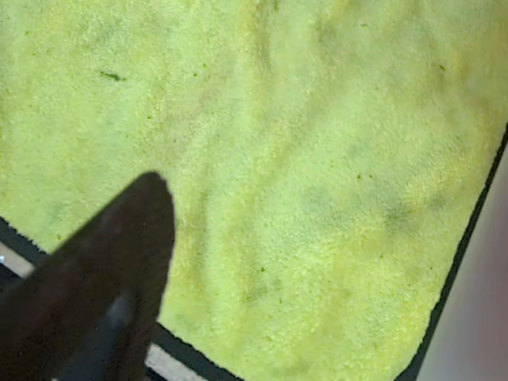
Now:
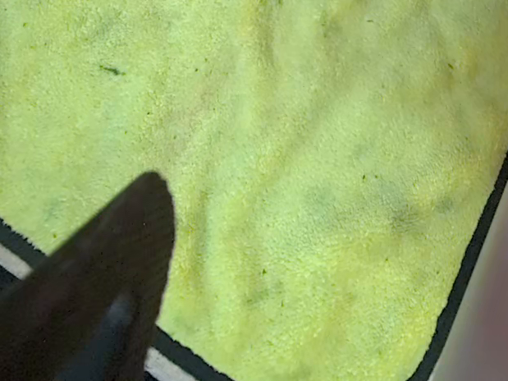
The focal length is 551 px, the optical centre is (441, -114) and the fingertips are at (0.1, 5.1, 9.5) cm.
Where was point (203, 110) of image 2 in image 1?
[202, 114]
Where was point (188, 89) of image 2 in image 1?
[187, 94]
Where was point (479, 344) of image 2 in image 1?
[462, 336]
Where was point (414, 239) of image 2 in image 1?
[408, 236]
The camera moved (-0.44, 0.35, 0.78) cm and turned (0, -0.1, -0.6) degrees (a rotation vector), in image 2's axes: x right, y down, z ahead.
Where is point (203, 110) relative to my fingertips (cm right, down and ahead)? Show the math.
Same point in image 1: (202, 114)
Lens distortion: small
Without the rotation = (202, 114) rotated by (0, 0.1, 0.6) degrees = (201, 111)
Parallax in x = 201 - 203 = -2 px, too small to triangulate
Estimated depth ≈ 27.1 cm
Right of the camera ≈ -11.7 cm
Down from the camera ≈ 10.3 cm
From the fingertips = (right, down, depth) - fingertips = (-11.7, 10.3, 27.1) - (0.1, 5.1, 9.5) = (-11.8, 5.2, 17.6) cm
Is that point where the fingertips would close? no
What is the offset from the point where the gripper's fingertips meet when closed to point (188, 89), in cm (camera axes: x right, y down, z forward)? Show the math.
Same point in image 1: (187, 94)
Lens distortion: small
Without the rotation = (187, 94) rotated by (0, 0.1, 0.6) degrees = (186, 91)
Parallax in x = 186 - 188 = -2 px, too small to triangulate
Estimated depth ≈ 27.4 cm
Right of the camera ≈ -12.6 cm
Down from the camera ≈ 9.5 cm
From the fingertips = (right, down, depth) - fingertips = (-12.6, 9.5, 27.4) - (0.1, 5.1, 9.5) = (-12.7, 4.4, 17.9) cm
Is that point where the fingertips would close? no
